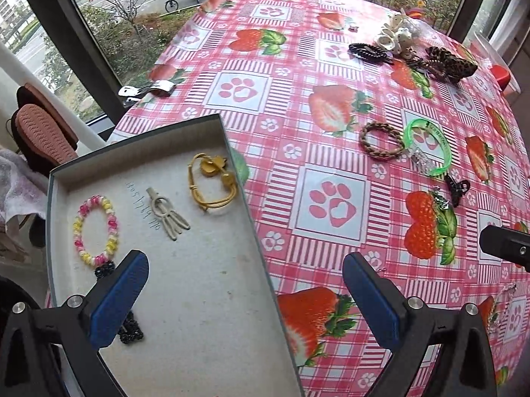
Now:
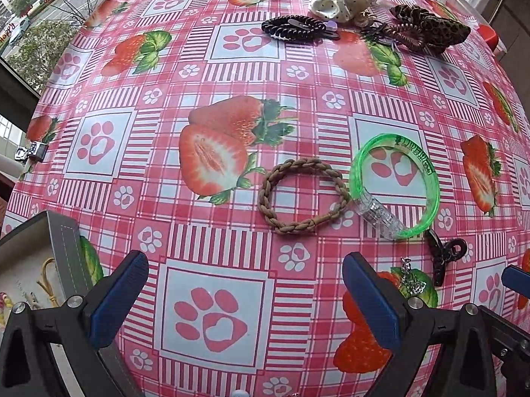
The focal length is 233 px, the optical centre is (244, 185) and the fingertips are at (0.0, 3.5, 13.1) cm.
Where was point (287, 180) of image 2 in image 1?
[372, 131]
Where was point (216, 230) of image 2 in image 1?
[337, 150]
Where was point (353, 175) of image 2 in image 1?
[405, 136]
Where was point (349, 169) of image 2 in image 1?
[402, 134]
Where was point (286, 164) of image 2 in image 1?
[372, 123]
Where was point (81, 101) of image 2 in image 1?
[213, 62]
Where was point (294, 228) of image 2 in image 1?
[380, 153]
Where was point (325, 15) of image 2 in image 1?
[385, 47]
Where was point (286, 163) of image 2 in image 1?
[372, 122]
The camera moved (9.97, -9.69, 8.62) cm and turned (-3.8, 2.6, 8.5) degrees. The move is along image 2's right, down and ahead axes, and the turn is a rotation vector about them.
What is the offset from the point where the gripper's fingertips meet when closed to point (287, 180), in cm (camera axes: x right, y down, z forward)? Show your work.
Match in image 1: (372, 131)
Lens distortion: too large to triangulate
Depth by eye ≈ 15.6 cm
Right of the camera = (x − centre x) × depth / focal length = (287 − 244) × 15.6 / 233 = 2.9 cm
Down from the camera = (y − centre y) × depth / focal length = (180 − 185) × 15.6 / 233 = -0.3 cm
Offset = (right, down, depth) − fingertips = (2.9, -0.3, 15.6) − (0.0, 3.5, 13.1) = (2.9, -3.8, 2.5) cm
Between the fingers? no
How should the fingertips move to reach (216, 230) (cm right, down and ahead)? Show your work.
Match in image 1: (337, 150)
Lens distortion: small
With the camera's turn undone = (337, 150) rotated by (3.8, -2.6, -8.5) degrees = (319, 122)
Parallax in y = 122 − 230 = -108 px
Pixels from centre = 122 − 185 = -63 px
Depth = (focal length × move down − pixels from centre × move ahead) / parallax = (233 × (-9.69) − (-63) × 8.62) / (-108) = (-2257.77 − (-543.06)) / (-108) = -1714.71 / (-108) = 15.9 cm
Right of the camera = (x − centre x) × depth / focal length = (216 − 244) × 15.9 / 233 = -1.9 cm
Down from the camera = (y − centre y) × depth / focal length = (230 − 185) × 15.9 / 233 = 3.1 cm
Offset = (right, down, depth) − fingertips = (-1.9, 3.1, 15.9) − (0.0, 3.5, 13.1) = (-1.9, -0.4, 2.8) cm
Between the fingers? no
